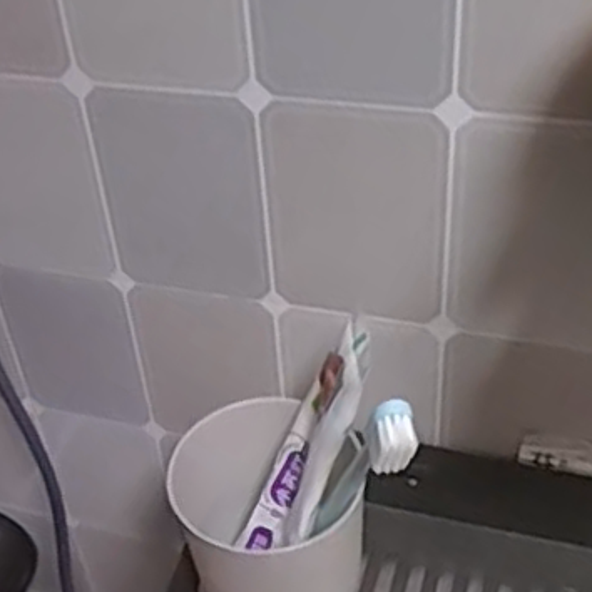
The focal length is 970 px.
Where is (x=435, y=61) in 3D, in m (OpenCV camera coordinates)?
(0.048, -0.080, 0.340)

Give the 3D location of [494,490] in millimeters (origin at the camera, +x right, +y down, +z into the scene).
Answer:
(97, 96, 476)

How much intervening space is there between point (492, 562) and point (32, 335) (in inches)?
10.31

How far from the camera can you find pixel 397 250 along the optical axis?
1.304ft

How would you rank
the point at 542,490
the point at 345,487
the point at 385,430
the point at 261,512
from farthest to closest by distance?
the point at 542,490
the point at 261,512
the point at 345,487
the point at 385,430

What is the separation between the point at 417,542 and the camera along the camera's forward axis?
47.5 centimetres

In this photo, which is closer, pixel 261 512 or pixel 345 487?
pixel 345 487

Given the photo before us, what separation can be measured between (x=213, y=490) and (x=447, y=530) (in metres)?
0.12

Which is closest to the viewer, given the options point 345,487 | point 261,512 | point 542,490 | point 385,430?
point 385,430

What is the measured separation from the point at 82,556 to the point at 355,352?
35.7cm

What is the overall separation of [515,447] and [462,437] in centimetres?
2.4

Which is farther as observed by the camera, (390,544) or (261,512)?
(390,544)

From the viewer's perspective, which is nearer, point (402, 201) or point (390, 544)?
point (402, 201)

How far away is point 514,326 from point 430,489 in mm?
118

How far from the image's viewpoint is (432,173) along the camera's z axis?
0.37m

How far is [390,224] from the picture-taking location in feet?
1.28

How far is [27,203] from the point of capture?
0.44m

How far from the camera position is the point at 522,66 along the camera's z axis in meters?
0.33

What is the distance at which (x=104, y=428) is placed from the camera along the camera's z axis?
0.69 m

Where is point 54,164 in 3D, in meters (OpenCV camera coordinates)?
(-0.106, -0.057, 0.424)

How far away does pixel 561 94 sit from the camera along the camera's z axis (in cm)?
33.1

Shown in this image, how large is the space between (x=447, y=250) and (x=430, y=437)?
0.11 metres

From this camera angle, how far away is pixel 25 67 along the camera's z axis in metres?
0.40
